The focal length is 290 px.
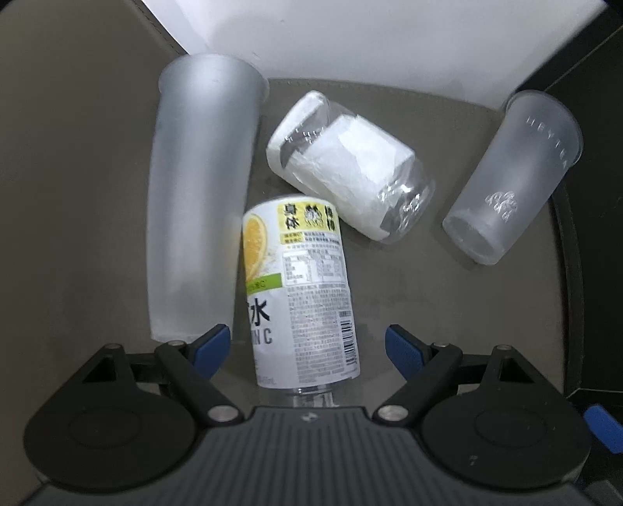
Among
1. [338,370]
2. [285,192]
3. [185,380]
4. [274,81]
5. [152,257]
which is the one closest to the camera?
[185,380]

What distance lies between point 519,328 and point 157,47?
347 mm

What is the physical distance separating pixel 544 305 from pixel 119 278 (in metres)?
0.303

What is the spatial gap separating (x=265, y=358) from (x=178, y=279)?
0.210 feet

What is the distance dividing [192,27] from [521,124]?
294mm

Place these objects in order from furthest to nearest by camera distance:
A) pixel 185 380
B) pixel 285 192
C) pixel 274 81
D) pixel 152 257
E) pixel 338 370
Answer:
pixel 274 81 > pixel 285 192 > pixel 152 257 > pixel 338 370 > pixel 185 380

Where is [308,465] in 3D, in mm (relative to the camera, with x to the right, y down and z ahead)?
(-1, 39, 45)

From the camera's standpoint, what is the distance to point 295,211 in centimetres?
15.0

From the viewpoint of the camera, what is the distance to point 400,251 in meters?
0.192

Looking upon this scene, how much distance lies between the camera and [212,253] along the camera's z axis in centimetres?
15.7

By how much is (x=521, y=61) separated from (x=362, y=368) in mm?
300

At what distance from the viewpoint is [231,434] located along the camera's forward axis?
0.174 feet

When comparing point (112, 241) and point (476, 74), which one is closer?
point (112, 241)

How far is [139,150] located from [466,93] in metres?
0.306

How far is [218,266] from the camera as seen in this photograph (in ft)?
0.522

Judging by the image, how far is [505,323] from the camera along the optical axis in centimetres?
17.4

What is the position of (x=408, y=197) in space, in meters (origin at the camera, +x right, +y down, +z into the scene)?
(0.053, -0.034, 0.156)

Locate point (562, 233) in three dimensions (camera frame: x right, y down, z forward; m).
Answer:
(0.217, -0.022, 0.187)

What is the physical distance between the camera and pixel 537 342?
168 mm

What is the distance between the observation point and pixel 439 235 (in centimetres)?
19.3

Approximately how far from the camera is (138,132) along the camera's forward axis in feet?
0.536

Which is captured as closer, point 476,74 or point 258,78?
point 258,78

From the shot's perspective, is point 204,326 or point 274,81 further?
point 274,81
